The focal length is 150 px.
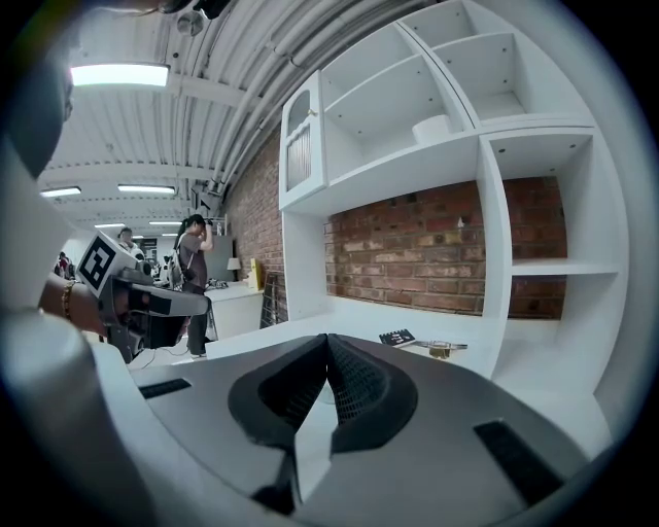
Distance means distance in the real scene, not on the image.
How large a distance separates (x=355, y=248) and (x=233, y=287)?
5.050ft

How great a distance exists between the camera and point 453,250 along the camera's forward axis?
0.465 m

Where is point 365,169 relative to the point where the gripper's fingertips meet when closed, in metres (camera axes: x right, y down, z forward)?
(0.099, -0.282, 0.252)

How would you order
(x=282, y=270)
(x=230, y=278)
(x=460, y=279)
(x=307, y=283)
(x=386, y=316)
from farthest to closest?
(x=230, y=278), (x=282, y=270), (x=307, y=283), (x=386, y=316), (x=460, y=279)

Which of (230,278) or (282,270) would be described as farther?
(230,278)

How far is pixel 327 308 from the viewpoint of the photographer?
2.636 ft

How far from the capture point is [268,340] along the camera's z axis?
0.497 m

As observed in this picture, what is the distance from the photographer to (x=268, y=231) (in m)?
1.467

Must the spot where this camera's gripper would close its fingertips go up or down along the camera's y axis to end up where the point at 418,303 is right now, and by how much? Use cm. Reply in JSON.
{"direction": "down", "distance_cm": 12.4}

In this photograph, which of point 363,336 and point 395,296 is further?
point 395,296

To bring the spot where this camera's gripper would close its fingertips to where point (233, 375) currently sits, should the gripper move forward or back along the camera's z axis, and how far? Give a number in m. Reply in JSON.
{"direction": "back", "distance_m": 0.060}

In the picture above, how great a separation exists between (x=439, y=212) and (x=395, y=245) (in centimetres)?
21.4

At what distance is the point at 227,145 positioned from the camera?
1464 mm

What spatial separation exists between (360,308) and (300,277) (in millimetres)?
310

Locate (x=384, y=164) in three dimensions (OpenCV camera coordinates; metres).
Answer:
(0.134, -0.229, 0.329)

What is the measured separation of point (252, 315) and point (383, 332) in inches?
49.07

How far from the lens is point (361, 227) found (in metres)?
0.733

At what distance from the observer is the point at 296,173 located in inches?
22.35

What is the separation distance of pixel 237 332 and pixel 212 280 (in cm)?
77.7

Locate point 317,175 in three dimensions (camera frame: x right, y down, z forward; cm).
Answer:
(-3.6, -26.8, 46.1)

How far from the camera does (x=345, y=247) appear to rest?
0.810 m

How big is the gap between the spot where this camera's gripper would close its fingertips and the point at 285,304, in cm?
127.0

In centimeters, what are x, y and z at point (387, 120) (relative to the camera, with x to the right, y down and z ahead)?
(23.5, -55.3, 47.7)

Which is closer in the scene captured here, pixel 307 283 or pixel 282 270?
pixel 307 283

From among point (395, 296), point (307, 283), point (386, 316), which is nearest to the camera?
point (386, 316)

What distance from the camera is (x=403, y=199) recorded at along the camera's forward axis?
0.583 metres

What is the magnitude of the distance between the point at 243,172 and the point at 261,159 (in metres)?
0.801
